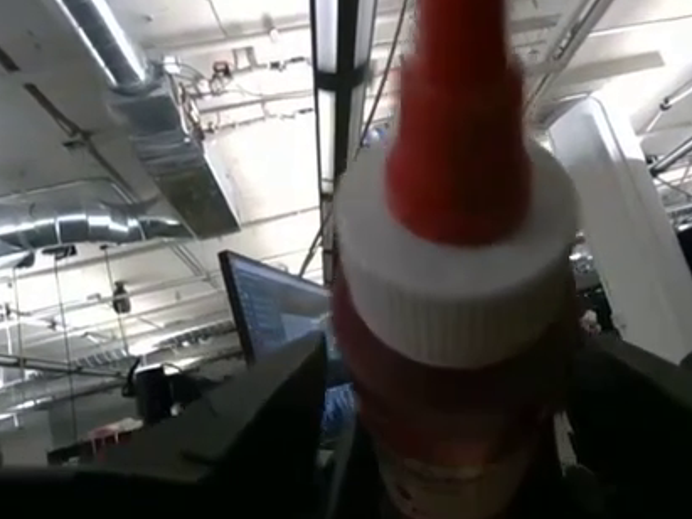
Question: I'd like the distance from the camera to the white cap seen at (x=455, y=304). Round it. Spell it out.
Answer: six centimetres

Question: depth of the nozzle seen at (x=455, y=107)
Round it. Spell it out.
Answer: five centimetres

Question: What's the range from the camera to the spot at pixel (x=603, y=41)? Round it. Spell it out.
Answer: three hundred twenty-three centimetres

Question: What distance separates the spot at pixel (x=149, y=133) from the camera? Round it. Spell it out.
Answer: two hundred seventy-nine centimetres

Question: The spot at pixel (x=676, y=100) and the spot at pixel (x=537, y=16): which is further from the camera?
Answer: the spot at pixel (x=676, y=100)

